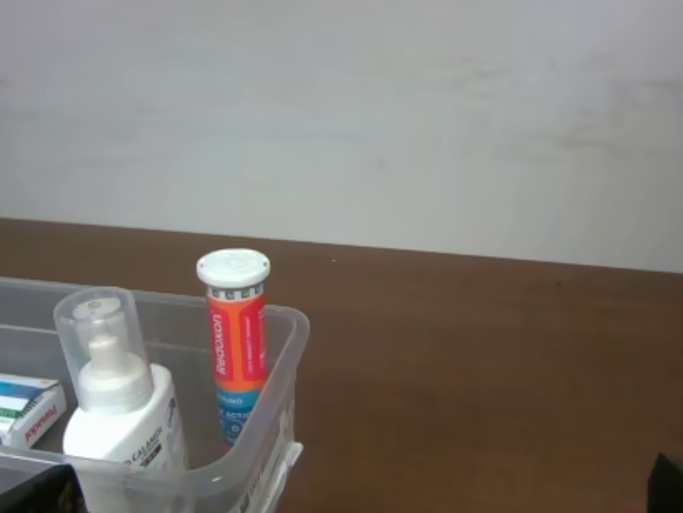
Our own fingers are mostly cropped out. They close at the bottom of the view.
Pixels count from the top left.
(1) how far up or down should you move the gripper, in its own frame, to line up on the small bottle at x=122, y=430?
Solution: 72 mm down
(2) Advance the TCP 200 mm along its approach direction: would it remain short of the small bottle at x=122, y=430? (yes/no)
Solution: no
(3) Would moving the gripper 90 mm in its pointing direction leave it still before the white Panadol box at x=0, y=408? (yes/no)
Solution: yes
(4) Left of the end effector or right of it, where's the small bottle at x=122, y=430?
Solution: left
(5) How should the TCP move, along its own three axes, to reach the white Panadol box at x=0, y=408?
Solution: 211 mm to the left; 127 mm down; 195 mm forward
